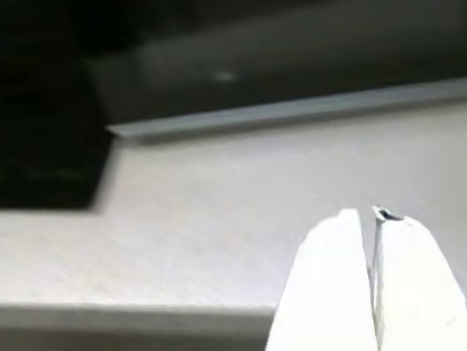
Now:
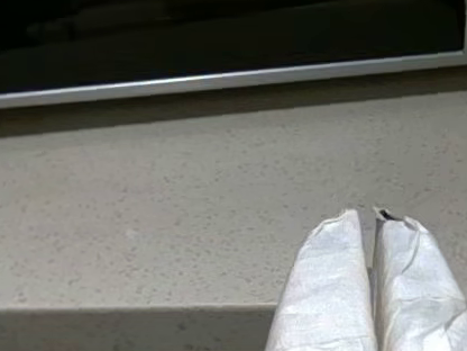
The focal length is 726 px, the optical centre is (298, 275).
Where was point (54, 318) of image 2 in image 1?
[205, 314]
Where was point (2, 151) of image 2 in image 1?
[152, 162]
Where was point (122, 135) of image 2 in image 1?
[239, 146]
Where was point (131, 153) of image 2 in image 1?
[247, 166]
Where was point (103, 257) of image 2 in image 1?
[234, 265]
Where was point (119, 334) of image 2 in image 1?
[248, 324]
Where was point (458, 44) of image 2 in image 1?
out of view
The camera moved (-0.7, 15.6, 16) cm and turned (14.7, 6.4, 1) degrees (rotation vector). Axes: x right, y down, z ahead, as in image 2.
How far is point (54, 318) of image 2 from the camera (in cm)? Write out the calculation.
Same point in image 1: (205, 314)
Lens distortion: small
Corrected for the turn = (205, 314) rotated by (-14.7, -6.4, -1) degrees = (116, 513)
Shift in y = 513 - 318 = 195 px
Pixels from centre = 513 - 275 = 238 px
Depth = (focal length * move down - pixels from centre * move ahead) / shift = (726 * 15.6 - 238 * 16) / 195 = (11325.6 - 3808) / 195 = 7517.6 / 195 = 38.6 cm
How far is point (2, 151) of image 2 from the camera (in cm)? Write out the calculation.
Same point in image 1: (152, 162)
Lens distortion: small
Corrected for the turn = (152, 162) rotated by (-14.7, -6.4, -1) degrees = (66, 352)
Shift in y = 352 - 151 = 201 px
Pixels from centre = 352 - 275 = 77 px
Depth = (focal length * move down - pixels from centre * move ahead) / shift = (726 * 15.6 - 77 * 16) / 201 = (11325.6 - 1232) / 201 = 10093.6 / 201 = 50.2 cm
